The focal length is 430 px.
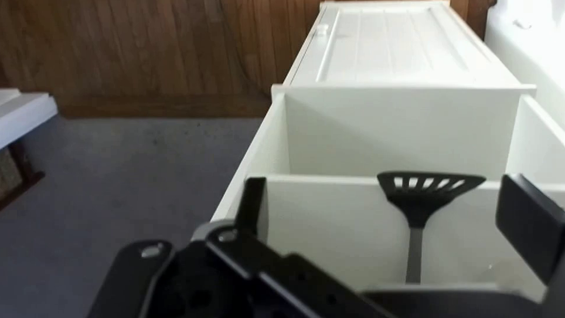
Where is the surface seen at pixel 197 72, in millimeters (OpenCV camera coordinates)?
(-327, -336, 1666)

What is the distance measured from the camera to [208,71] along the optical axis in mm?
1655

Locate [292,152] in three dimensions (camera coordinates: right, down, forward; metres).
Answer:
(0.017, -0.012, 0.718)

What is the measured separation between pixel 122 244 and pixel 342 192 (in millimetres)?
1983

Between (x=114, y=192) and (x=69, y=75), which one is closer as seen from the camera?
(x=69, y=75)

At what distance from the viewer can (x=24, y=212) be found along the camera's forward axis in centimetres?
217.9

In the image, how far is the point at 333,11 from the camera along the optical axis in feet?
4.193

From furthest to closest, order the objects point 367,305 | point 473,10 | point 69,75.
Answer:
point 69,75
point 473,10
point 367,305

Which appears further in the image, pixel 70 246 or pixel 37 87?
pixel 70 246

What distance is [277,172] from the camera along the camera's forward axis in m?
0.602

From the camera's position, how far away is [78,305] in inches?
95.72

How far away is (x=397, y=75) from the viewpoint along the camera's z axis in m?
0.707

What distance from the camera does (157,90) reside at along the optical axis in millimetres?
1733

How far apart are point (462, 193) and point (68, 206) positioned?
2.092 meters

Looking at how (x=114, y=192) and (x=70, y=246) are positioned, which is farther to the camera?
(x=70, y=246)

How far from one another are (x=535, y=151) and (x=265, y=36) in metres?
1.140

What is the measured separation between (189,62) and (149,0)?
256 mm

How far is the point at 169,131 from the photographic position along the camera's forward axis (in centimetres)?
182.2

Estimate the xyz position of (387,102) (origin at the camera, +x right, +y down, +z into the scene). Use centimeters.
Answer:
(16.1, -8.6, 65.0)

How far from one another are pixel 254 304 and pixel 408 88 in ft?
1.923

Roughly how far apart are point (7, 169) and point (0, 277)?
80.2 centimetres

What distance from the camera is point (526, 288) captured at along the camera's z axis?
18.29 inches

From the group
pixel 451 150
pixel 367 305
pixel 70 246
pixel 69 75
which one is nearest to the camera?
pixel 367 305
